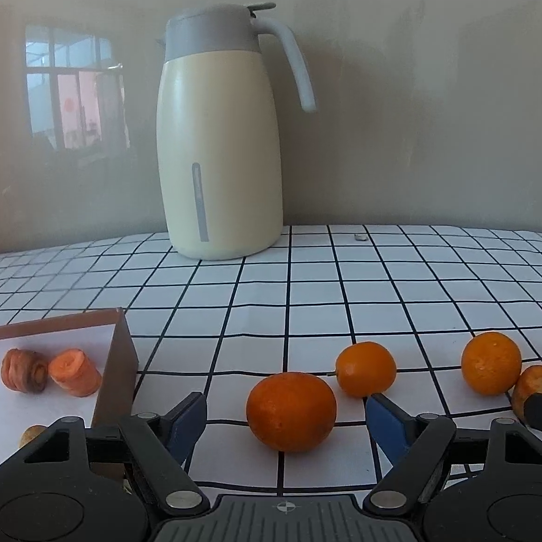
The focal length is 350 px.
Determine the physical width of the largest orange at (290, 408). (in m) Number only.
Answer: 0.043
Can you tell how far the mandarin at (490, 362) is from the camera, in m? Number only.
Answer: 0.176
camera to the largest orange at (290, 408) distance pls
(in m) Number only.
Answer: 0.151
